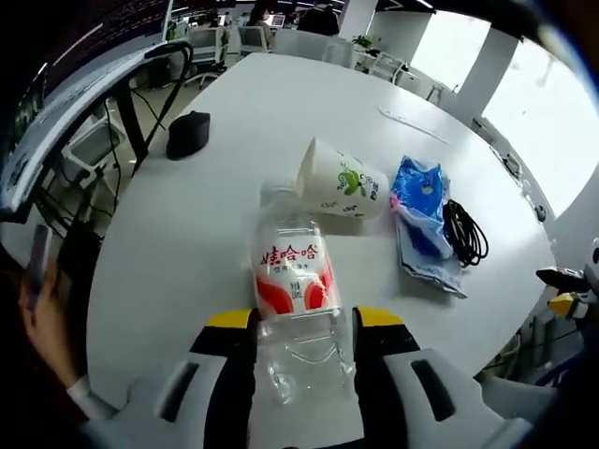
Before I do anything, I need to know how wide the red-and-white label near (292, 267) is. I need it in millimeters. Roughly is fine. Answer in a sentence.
The red-and-white label near (292, 267) is approximately 46 mm in width.
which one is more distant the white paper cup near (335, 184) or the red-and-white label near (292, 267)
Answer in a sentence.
Out of the white paper cup near (335, 184) and the red-and-white label near (292, 267), the one further from the camera is the white paper cup.
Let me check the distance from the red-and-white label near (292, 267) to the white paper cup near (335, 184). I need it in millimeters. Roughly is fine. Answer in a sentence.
The 3D distance between the red-and-white label near (292, 267) and the white paper cup near (335, 184) comes to 82 mm.
